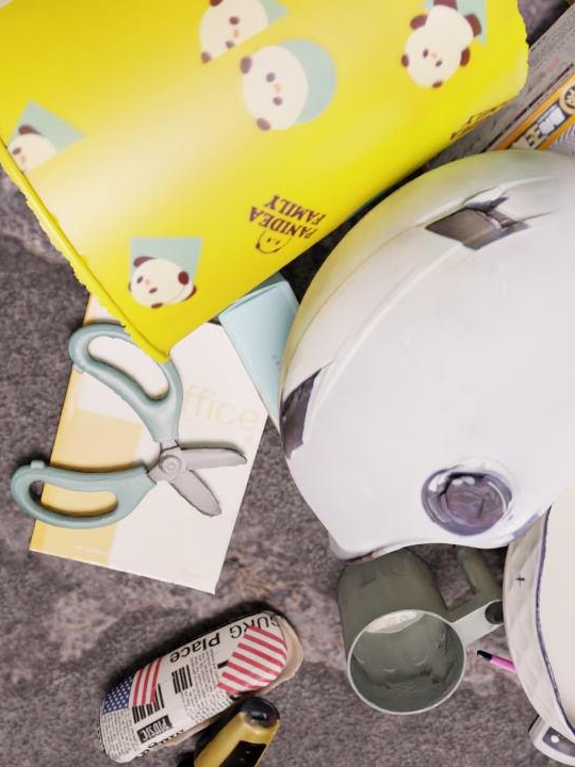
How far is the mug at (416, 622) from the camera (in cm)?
71.6
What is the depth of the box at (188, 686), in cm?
73.6
